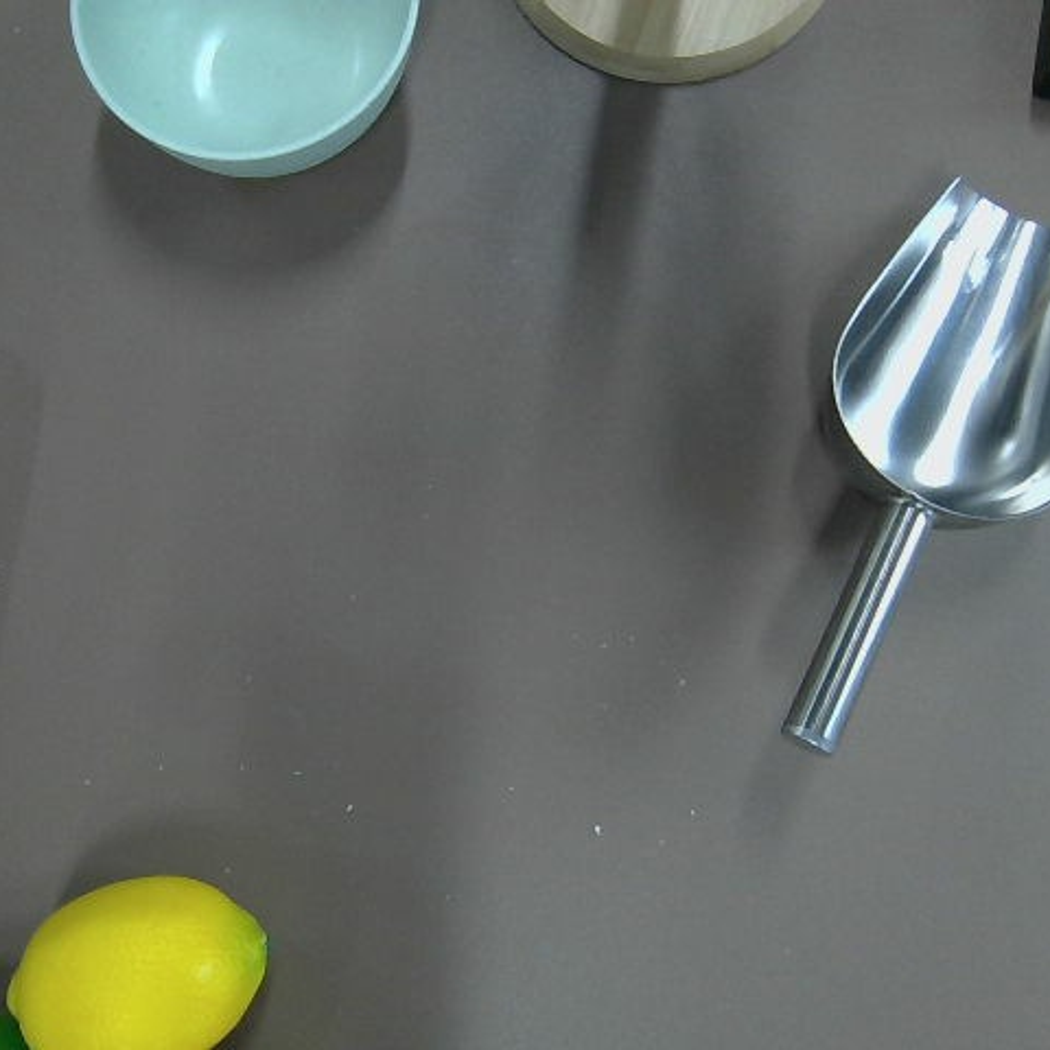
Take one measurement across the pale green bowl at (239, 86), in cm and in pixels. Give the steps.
True size: about 11.4 cm
Edge pixels: (95, 88), (394, 88)
Size in the image = 394 - 95 = 299 px
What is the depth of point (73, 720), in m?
0.410
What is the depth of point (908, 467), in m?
0.376
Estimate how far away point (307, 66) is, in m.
0.433
